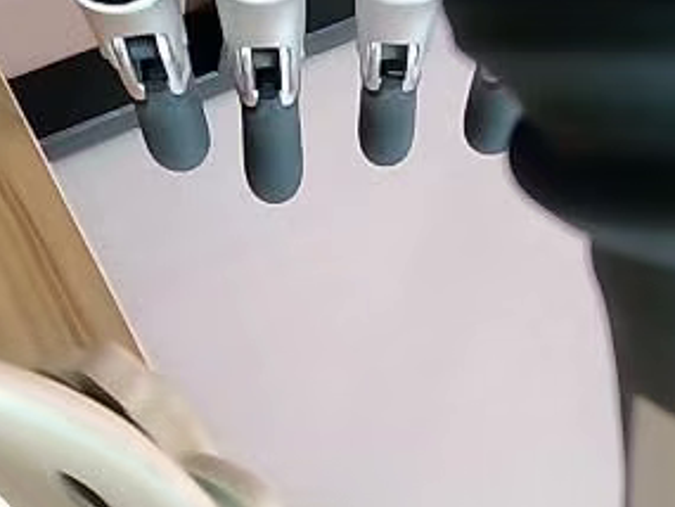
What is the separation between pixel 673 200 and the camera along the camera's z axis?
0.051 metres

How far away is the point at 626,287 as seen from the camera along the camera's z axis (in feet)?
0.186

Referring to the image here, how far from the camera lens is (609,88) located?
0.169 feet

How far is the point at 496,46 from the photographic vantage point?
0.057 meters

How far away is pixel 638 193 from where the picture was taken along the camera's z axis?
2.08 inches

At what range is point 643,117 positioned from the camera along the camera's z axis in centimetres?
5.1

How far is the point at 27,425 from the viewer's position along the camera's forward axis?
6.9 cm

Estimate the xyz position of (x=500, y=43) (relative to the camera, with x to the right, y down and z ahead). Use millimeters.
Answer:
(12, -16, 56)

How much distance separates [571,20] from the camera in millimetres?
51

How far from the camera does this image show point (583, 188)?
0.056 meters
